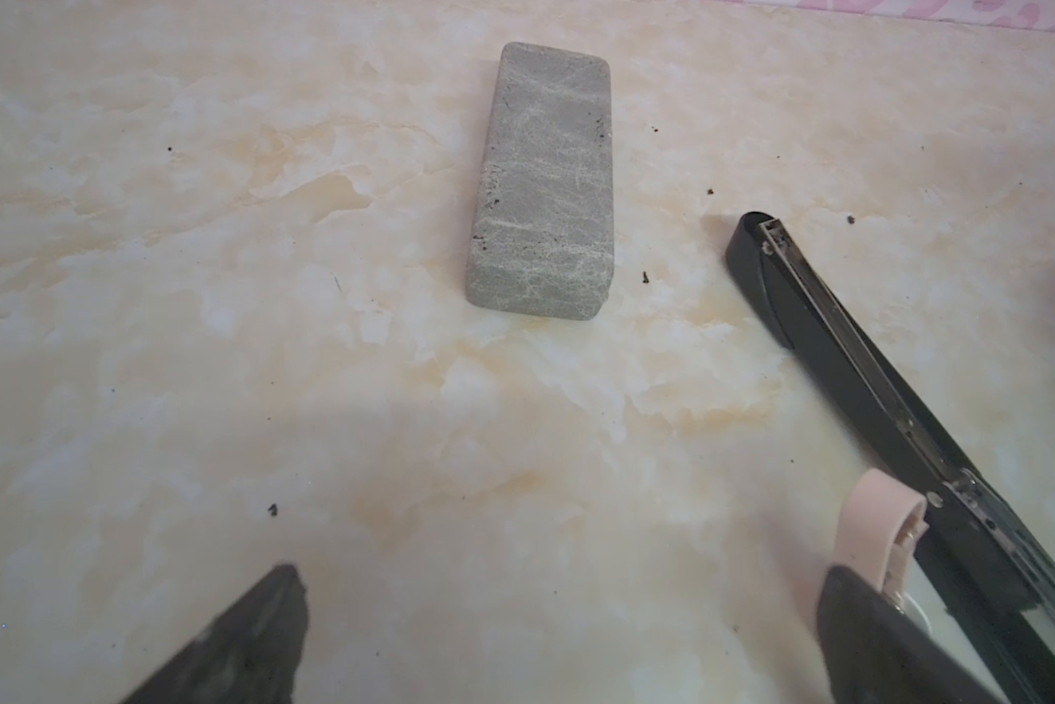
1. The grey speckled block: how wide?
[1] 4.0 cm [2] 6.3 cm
2
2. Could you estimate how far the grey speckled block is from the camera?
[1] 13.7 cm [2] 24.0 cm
2
